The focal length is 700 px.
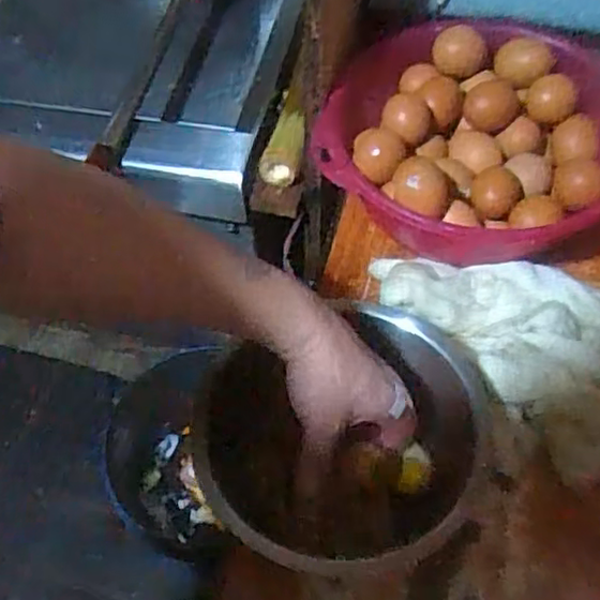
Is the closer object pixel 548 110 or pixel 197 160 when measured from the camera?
pixel 548 110

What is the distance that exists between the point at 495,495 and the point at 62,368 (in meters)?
0.33

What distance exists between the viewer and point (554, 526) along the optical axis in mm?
518

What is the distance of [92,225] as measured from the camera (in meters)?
0.38

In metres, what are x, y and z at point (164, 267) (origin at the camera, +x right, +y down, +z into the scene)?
(-0.077, -0.018, 0.396)

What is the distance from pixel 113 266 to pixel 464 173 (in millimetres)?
357

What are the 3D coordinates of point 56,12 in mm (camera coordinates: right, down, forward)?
(-358, -420, 1047)

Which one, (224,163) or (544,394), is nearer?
(544,394)

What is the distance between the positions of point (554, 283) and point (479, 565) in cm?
24.4

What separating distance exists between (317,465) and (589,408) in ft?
0.72

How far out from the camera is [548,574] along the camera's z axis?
503mm

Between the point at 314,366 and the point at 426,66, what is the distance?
37.5 centimetres

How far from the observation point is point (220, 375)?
1.630 feet

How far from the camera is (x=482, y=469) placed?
522mm

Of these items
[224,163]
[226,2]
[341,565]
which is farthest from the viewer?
[226,2]

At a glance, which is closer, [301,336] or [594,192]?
[301,336]

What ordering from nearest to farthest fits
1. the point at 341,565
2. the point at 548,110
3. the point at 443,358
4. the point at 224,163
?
the point at 341,565 < the point at 443,358 < the point at 548,110 < the point at 224,163

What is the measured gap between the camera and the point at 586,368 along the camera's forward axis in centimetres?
56.0

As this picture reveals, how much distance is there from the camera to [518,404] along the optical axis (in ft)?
1.76

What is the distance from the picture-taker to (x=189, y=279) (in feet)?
1.32

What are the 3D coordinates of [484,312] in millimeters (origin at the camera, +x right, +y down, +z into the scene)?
(158, 11, 599)

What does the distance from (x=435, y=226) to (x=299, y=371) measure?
0.19 metres

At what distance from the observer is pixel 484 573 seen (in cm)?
50.1
